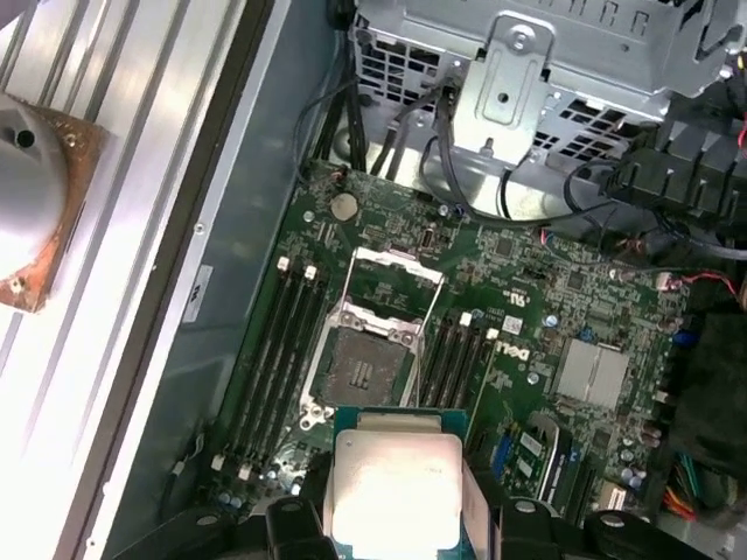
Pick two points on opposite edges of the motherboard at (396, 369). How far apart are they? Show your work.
Physical size ≈ 31.0 cm
Edges: (248, 326), (657, 447)
Apparent size = √((657 − 248)² + (447 − 326)²) = 427 px
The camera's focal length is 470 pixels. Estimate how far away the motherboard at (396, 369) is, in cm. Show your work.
Distance = focal length × physical size / apparent size = 470 × 31.0 / 427 = 34.1 cm
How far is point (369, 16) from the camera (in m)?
0.274
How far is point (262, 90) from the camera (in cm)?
20.4
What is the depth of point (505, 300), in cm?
34.4
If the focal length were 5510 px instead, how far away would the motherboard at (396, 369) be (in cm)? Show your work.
Distance = focal length × physical size / apparent size = 5510 × 31.0 / 427 = 400.0 cm
